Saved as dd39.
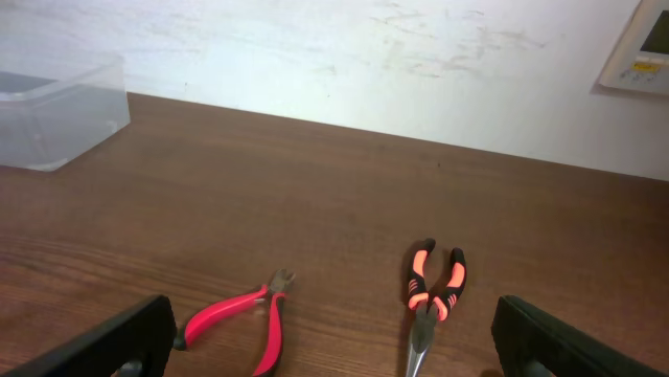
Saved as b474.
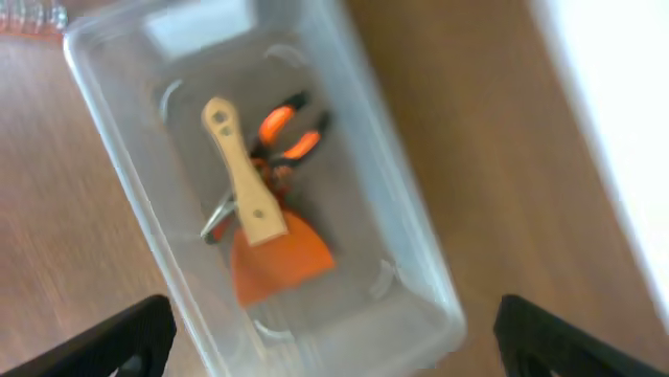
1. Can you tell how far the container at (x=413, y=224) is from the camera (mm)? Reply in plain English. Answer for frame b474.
The depth of the container at (x=413, y=224) is 375 millimetres.
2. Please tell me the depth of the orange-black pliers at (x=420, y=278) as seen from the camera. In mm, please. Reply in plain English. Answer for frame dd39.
As far as I can tell, the orange-black pliers at (x=420, y=278) are 315 millimetres from the camera.
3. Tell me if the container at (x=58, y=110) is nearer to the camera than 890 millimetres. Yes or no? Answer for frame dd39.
yes
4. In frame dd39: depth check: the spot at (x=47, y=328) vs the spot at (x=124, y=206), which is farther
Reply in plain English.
Between the spot at (x=47, y=328) and the spot at (x=124, y=206), the one lying at greater depth is the spot at (x=124, y=206).
